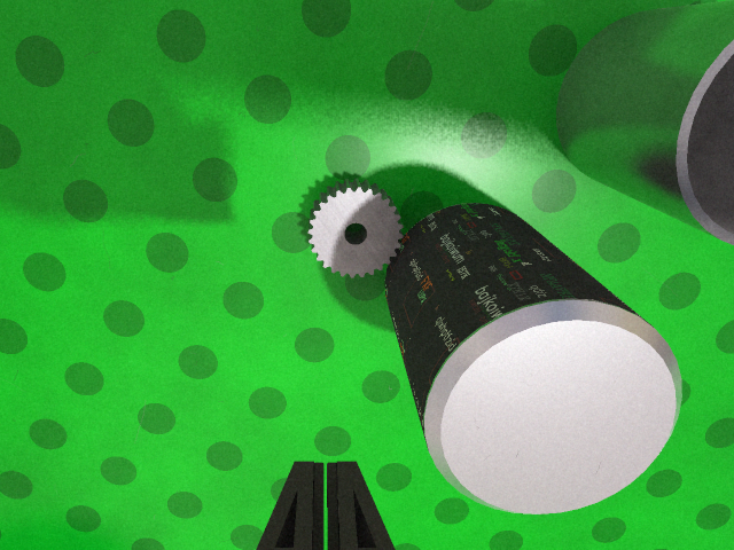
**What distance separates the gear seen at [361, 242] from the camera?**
0.238 meters

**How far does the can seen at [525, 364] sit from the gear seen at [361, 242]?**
0.100 meters

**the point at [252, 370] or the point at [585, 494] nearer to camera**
the point at [585, 494]

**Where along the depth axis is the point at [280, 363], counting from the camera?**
0.276 meters

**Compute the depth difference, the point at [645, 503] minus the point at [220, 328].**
0.061 meters

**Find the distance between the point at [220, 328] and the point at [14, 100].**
0.130 meters

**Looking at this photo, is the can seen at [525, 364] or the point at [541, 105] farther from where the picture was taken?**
the point at [541, 105]

